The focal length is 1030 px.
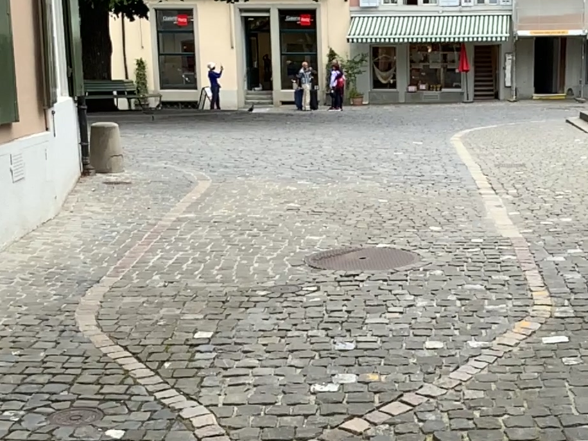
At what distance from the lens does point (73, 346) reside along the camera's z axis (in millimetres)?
4600

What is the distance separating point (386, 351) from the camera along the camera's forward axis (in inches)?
173

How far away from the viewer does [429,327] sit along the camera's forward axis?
4.70 m

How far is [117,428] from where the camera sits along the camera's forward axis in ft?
12.0

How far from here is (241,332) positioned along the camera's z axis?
15.5ft
